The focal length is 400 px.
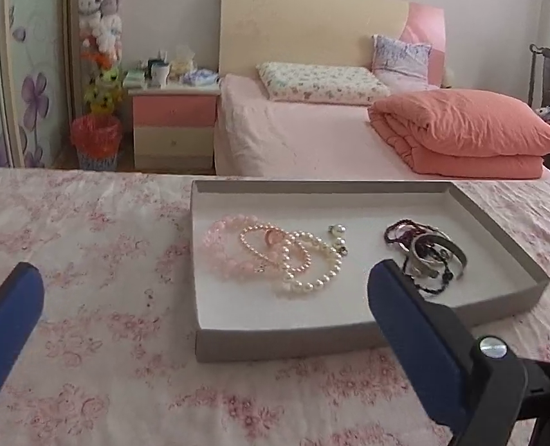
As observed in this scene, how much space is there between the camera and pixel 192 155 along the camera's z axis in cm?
204.3

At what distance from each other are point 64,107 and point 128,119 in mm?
403

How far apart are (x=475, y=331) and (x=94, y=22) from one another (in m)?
2.085

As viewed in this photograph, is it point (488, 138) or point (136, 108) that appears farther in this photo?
point (136, 108)

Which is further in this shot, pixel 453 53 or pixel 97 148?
pixel 453 53

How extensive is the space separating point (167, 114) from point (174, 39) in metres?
0.512

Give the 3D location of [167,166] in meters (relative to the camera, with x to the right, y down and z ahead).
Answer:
(-0.575, -0.299, 2.054)

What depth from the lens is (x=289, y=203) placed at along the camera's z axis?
43.5cm

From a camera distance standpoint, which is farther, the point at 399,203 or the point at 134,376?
the point at 399,203

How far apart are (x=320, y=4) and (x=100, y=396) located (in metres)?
2.302

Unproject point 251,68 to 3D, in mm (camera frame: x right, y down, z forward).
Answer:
(-118, -877, 2133)

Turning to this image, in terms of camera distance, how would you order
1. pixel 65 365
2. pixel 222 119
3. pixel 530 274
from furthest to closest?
pixel 222 119, pixel 530 274, pixel 65 365

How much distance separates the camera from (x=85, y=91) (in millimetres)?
1876

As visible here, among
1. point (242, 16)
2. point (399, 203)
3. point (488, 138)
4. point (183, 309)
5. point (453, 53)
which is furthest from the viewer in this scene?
point (453, 53)

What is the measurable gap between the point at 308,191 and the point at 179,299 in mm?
199

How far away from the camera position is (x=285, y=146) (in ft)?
4.597

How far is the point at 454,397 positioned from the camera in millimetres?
72

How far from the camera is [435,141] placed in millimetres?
1233

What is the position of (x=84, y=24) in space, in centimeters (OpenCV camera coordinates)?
(-97.3, -102.1, 168.7)

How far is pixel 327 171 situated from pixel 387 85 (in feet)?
3.510

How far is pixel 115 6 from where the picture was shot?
169.1 centimetres

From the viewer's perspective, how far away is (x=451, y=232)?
1.427ft

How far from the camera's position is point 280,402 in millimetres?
240
